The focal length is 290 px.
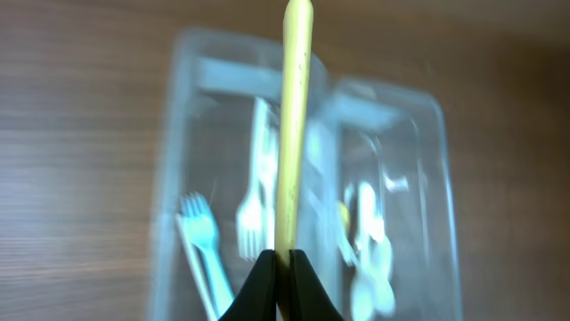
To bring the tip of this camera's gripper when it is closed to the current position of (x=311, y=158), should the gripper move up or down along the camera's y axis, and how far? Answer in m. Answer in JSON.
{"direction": "up", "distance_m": 0.038}

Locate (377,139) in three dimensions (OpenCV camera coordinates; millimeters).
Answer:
(121, -29, 385)

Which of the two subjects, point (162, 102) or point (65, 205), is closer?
point (65, 205)

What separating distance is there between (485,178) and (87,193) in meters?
0.516

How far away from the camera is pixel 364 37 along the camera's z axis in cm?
41.5

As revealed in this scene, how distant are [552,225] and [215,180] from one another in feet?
1.736

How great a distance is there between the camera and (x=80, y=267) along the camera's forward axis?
0.258m

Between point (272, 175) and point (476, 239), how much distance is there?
307 mm

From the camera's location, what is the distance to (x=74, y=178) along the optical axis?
0.271 metres

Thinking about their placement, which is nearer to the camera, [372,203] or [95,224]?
[95,224]

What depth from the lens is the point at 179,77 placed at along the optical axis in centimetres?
32.2

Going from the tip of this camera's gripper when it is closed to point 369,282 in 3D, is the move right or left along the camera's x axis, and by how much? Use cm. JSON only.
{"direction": "right", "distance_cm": 9.8}

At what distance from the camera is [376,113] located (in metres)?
0.391

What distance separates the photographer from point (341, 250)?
0.334 m

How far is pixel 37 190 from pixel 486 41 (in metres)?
0.667

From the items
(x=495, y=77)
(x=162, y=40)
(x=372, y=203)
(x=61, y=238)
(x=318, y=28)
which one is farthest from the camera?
(x=495, y=77)

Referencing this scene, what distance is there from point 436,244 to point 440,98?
216 millimetres

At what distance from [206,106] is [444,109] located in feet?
1.144

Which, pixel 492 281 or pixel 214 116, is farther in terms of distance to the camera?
pixel 492 281

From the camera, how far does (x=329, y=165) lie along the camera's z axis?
354 millimetres

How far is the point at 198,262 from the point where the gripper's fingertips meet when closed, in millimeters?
223

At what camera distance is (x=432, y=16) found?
46.8 cm

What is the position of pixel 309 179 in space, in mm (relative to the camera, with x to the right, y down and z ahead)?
(27, 21, 340)

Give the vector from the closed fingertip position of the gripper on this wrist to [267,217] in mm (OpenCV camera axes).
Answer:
(-19, 28, 224)

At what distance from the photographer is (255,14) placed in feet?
1.206

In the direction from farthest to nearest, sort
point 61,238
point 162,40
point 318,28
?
point 318,28 → point 162,40 → point 61,238

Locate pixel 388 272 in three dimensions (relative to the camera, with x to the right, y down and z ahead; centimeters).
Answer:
(12.4, 13.4, 34.9)
